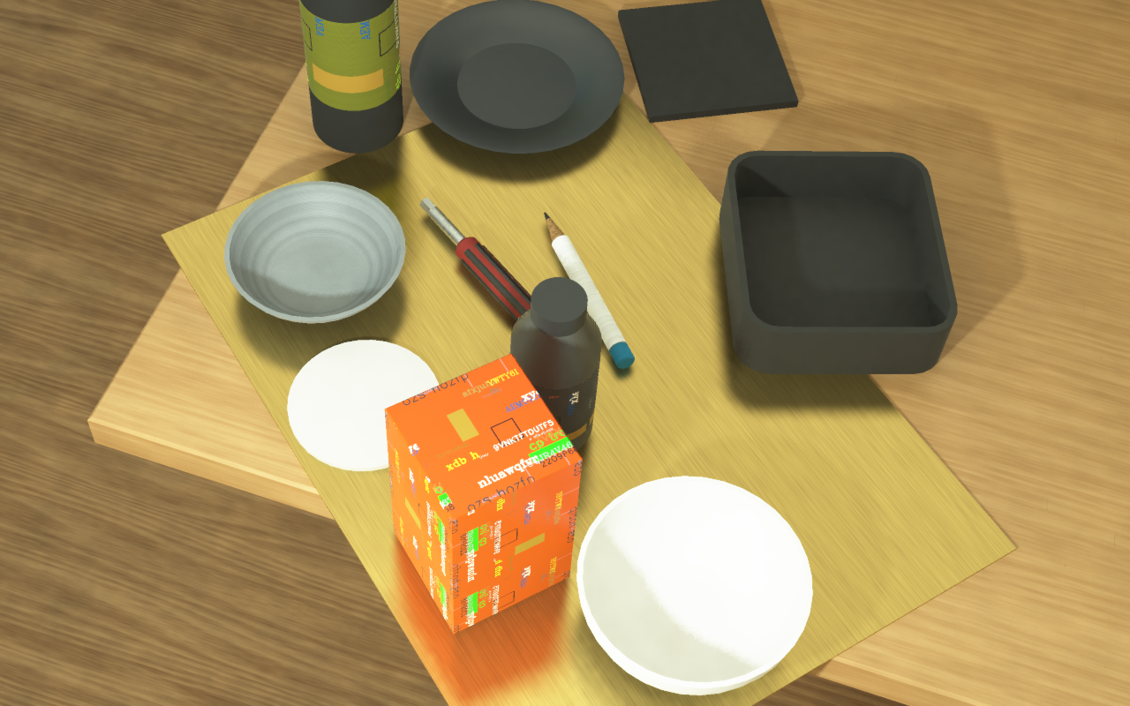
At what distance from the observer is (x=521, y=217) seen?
3.442ft

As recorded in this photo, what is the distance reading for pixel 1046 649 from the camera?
0.892 metres

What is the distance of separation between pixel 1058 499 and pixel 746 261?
239 mm

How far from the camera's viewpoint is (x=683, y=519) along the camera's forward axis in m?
0.900

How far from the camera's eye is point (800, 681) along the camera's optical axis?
154.1 centimetres

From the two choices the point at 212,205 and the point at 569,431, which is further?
the point at 212,205

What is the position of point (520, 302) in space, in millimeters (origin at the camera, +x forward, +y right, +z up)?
(989, -27, 31)

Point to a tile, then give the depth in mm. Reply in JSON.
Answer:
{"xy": [706, 59], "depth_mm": 1133}

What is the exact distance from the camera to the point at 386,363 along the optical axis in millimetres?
974

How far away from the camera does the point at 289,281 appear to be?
3.298 feet

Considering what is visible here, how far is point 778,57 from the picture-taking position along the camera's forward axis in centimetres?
113.8

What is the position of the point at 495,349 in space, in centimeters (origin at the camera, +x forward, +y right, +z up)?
(98.8, -4.2, 0.2)

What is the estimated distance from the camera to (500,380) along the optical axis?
824 mm

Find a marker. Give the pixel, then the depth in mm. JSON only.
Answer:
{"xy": [595, 298], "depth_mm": 999}

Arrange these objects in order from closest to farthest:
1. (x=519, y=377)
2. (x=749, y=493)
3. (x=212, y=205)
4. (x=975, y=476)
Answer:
1. (x=519, y=377)
2. (x=749, y=493)
3. (x=975, y=476)
4. (x=212, y=205)

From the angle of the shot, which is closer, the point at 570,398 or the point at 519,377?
the point at 519,377

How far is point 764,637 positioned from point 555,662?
0.366 ft

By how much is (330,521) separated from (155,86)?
635 mm

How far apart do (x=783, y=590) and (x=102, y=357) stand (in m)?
1.039
